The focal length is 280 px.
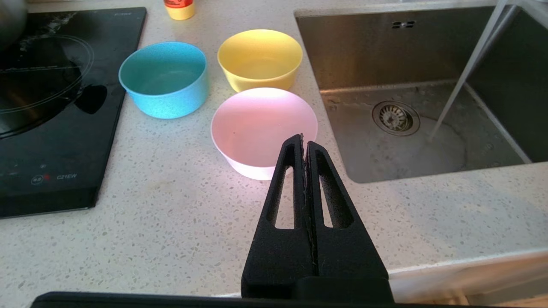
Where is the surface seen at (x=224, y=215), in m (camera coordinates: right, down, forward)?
(-0.056, 0.063, 0.307)

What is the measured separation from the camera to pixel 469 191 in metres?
0.323

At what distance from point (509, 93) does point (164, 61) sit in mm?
752

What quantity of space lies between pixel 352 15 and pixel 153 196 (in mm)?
536

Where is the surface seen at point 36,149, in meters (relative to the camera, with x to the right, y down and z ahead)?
(-0.301, -0.011, 0.348)

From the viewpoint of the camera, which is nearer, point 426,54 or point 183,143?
point 183,143

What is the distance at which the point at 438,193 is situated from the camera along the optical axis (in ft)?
1.052

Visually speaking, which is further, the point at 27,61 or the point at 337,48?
the point at 337,48

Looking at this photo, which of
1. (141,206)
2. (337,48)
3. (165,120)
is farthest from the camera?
(337,48)

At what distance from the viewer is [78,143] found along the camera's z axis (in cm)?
35.6

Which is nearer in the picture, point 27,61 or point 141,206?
point 141,206

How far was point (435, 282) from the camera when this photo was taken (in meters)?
0.341

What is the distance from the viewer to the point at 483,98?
71.8cm

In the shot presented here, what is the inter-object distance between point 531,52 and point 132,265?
82.4 centimetres

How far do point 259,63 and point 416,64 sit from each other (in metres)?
0.484

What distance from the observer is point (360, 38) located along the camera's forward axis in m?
0.639

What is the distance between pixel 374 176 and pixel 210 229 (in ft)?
1.405

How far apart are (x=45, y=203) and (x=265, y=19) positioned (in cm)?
46.6

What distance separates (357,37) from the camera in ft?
2.083

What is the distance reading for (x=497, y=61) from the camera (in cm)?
66.7

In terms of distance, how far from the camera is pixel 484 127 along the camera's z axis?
0.686m

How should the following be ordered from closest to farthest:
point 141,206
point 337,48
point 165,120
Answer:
point 141,206, point 165,120, point 337,48

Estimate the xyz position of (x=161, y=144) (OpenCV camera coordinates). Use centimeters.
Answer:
(-14.8, -1.8, 36.2)
